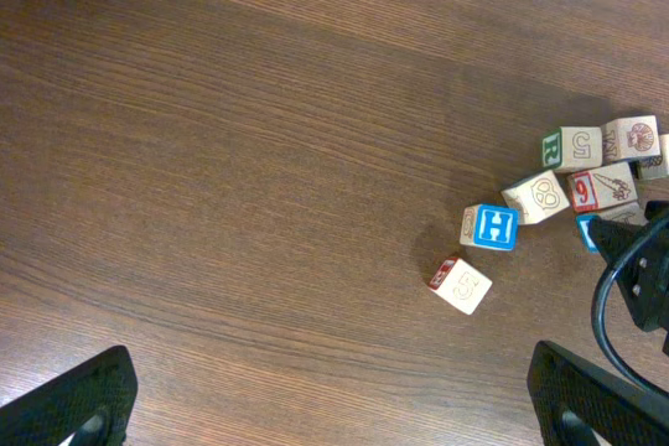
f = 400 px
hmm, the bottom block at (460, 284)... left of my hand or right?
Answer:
Right.
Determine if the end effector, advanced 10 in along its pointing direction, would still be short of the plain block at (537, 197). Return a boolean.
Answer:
False
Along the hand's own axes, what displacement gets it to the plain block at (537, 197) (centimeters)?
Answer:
14.8 cm to the right, 4.0 cm down and 20.3 cm forward.
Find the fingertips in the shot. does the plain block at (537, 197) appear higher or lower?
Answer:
Higher.
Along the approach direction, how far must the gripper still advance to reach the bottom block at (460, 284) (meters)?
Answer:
0.173 m.
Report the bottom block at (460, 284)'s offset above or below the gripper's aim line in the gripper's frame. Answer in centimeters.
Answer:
9.5 cm down.
